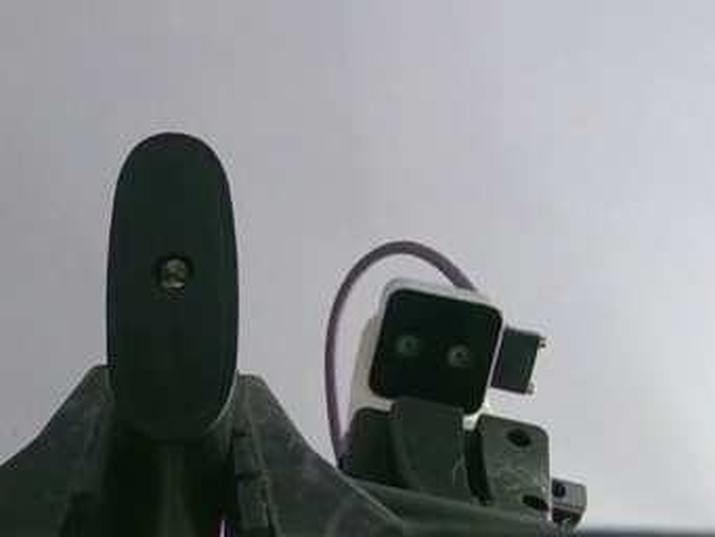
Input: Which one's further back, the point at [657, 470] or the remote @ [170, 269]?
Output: point at [657, 470]
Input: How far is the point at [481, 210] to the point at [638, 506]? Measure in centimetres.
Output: 34.2
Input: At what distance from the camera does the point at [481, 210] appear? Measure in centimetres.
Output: 91.4
